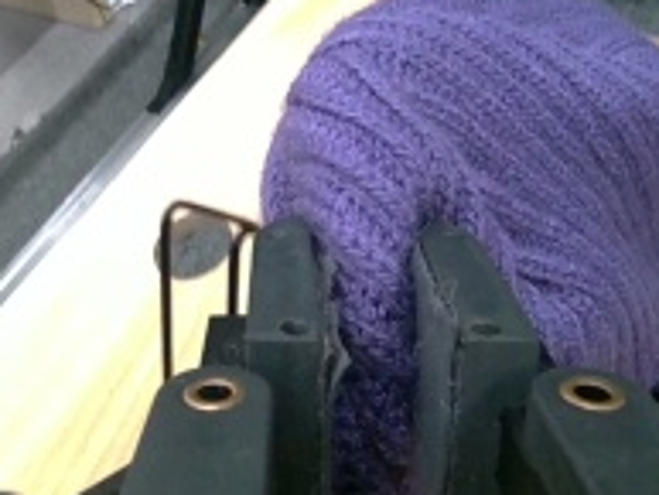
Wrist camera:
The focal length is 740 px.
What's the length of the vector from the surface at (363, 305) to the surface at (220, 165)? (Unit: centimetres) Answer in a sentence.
The direct distance between the surface at (363, 305) and the surface at (220, 165) works out to 38.9 cm.
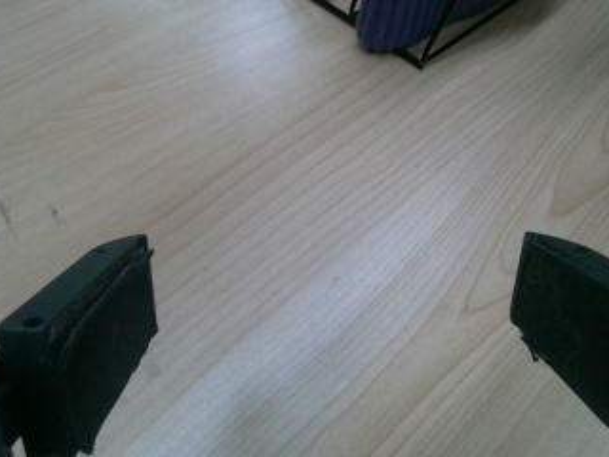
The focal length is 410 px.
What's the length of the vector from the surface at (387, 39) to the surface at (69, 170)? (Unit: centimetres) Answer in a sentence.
The direct distance between the surface at (387, 39) and the surface at (69, 170) works out to 19.9 cm.
